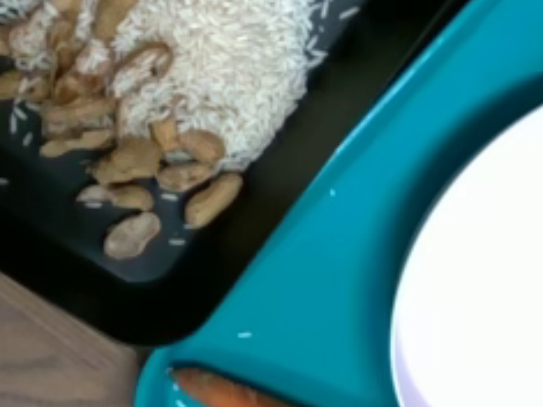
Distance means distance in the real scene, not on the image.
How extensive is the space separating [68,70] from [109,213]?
57mm

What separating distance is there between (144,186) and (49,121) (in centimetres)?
4.5

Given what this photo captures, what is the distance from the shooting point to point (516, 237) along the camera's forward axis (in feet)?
1.060

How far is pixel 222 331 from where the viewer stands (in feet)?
1.000

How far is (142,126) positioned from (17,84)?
47 mm

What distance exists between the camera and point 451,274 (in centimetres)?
32.0

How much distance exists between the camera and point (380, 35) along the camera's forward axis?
0.913 feet

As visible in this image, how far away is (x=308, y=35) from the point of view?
286 mm

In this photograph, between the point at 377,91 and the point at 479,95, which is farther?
the point at 479,95

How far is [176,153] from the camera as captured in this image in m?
0.280

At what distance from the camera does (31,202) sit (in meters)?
0.274

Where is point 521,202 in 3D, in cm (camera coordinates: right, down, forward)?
(9.4, 0.1, 32.0)

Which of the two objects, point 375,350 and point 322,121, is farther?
point 375,350

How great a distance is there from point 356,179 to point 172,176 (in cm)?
7.2

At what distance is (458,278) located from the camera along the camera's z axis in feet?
1.056

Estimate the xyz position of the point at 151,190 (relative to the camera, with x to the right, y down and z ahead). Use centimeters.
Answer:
(-4.6, -0.5, 28.3)

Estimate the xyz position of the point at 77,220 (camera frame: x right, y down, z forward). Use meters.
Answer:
(-0.074, 0.006, 0.280)

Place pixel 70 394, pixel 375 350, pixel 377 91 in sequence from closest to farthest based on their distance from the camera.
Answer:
pixel 377 91, pixel 70 394, pixel 375 350

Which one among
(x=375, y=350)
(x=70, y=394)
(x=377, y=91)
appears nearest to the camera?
(x=377, y=91)

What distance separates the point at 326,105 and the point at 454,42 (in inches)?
1.95

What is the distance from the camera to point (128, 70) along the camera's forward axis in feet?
0.848

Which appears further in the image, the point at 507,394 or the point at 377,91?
the point at 507,394

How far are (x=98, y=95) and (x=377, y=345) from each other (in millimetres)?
155
